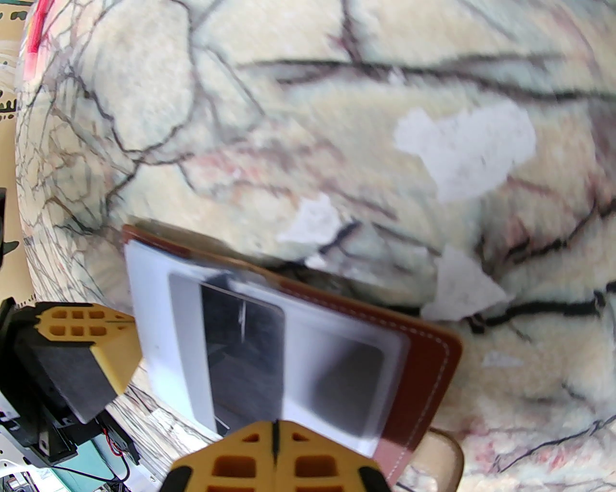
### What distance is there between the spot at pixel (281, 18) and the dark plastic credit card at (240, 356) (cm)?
I get 11.4 centimetres.

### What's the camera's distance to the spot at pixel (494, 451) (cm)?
7.7 centimetres or so.

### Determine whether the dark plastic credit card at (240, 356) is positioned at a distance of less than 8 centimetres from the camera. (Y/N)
N

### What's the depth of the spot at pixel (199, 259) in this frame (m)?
Roughly 0.111 metres from the viewpoint.

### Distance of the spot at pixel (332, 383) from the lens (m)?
Roughly 0.090 metres from the viewpoint.

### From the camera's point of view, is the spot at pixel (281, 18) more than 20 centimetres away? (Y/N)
N

